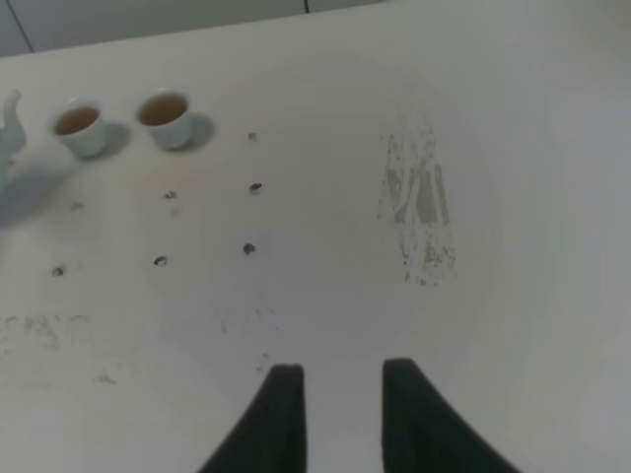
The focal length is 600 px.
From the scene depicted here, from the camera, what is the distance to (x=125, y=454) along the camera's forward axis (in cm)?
10.2

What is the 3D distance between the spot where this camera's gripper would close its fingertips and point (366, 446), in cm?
27.2

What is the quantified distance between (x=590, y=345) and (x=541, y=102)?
0.820ft

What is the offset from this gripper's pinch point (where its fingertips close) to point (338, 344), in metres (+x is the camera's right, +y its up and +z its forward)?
(0.012, -0.045, 0.300)

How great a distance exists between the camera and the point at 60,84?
2.217ft

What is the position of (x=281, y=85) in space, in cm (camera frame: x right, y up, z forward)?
(-3.8, 15.8, 62.2)

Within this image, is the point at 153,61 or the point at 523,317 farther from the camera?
the point at 153,61

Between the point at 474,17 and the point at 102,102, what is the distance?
0.409 metres

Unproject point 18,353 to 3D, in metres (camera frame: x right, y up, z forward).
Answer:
(-0.224, -0.086, 0.452)

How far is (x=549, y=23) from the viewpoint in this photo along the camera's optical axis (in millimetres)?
630

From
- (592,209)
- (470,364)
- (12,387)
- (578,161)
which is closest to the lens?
(470,364)

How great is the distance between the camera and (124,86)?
25.84 inches

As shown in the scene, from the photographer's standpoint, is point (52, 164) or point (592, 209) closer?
point (592, 209)

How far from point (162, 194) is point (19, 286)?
0.138 meters

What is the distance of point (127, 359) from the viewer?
43.6 cm

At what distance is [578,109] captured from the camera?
54.1 centimetres

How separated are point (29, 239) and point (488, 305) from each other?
387 mm

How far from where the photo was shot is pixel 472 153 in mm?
523

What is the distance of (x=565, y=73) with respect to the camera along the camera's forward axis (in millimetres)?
575

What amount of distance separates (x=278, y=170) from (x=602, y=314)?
0.286m

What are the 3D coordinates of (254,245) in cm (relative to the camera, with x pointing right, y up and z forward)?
(-5.2, -0.6, 48.8)

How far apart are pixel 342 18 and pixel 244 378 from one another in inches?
17.71

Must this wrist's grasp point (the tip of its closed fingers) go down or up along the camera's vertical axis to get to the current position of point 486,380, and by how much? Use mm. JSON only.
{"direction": "down", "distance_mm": 62}

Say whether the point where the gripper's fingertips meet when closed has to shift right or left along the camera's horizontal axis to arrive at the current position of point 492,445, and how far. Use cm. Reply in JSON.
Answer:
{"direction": "right", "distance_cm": 10.3}

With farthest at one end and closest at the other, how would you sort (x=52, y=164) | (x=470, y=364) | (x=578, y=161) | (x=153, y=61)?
(x=153, y=61) > (x=52, y=164) > (x=578, y=161) > (x=470, y=364)

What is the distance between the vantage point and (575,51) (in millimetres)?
594

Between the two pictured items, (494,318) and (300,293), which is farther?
(300,293)
